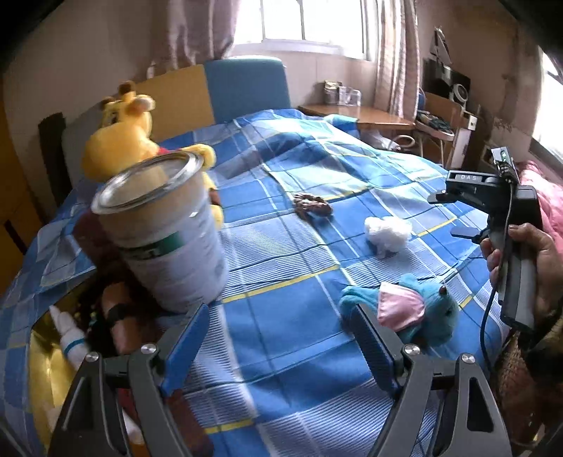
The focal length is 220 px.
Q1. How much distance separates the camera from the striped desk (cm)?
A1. can't see any striped desk

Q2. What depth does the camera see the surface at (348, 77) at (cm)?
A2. 112.1 cm

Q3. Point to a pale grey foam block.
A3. pale grey foam block not visible

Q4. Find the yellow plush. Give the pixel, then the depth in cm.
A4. (120, 141), 18.4 cm

